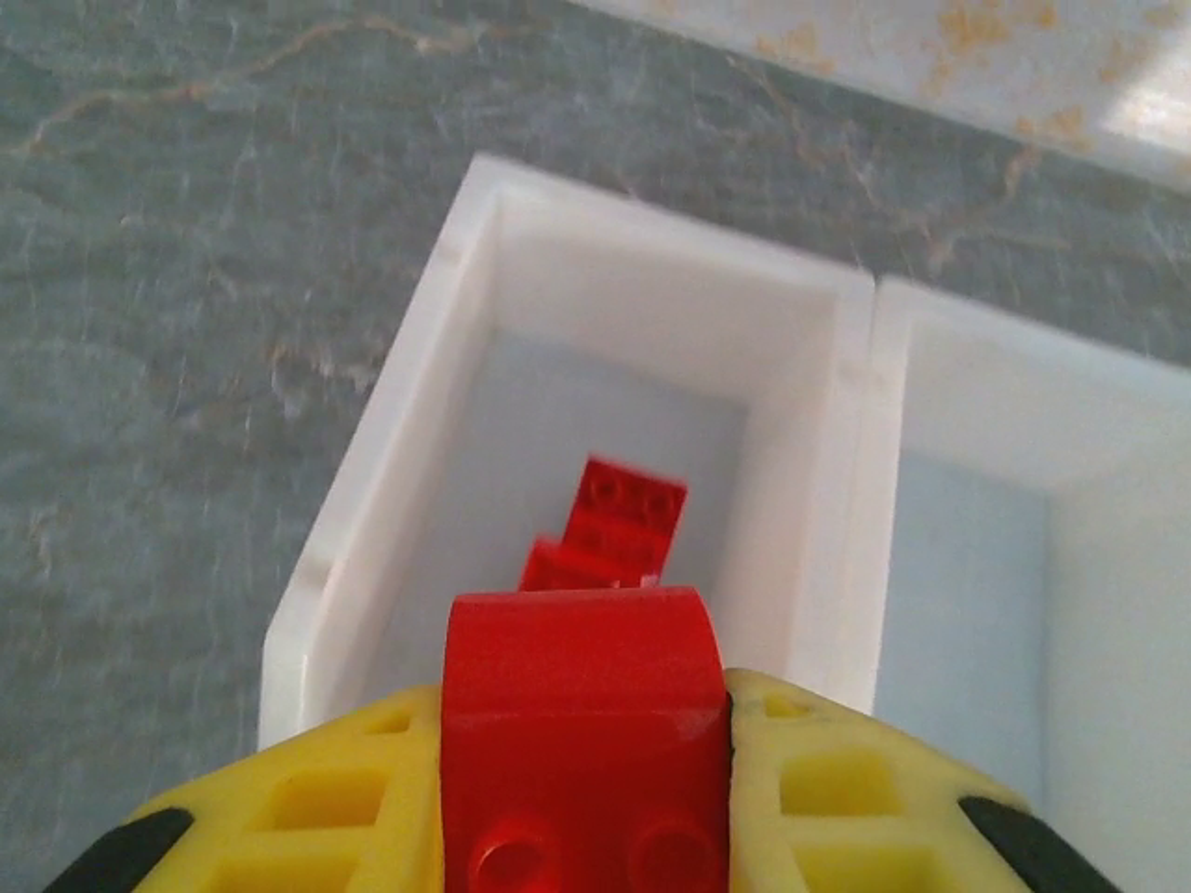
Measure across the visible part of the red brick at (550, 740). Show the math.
True span ≈ 2.9 cm
Edges: (441, 740), (728, 740)
Span in pixels = 728 − 441 = 287 px
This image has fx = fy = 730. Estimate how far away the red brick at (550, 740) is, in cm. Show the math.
Distance from the camera = focal length × true span ÷ span in pixels = 730 × 2.9 ÷ 287 = 7.4 cm
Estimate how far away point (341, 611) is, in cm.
17.0
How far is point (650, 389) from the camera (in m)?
0.269
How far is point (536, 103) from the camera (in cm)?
31.8
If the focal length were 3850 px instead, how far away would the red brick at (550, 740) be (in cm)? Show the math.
Distance from the camera = focal length × true span ÷ span in pixels = 3850 × 2.9 ÷ 287 = 38.9 cm
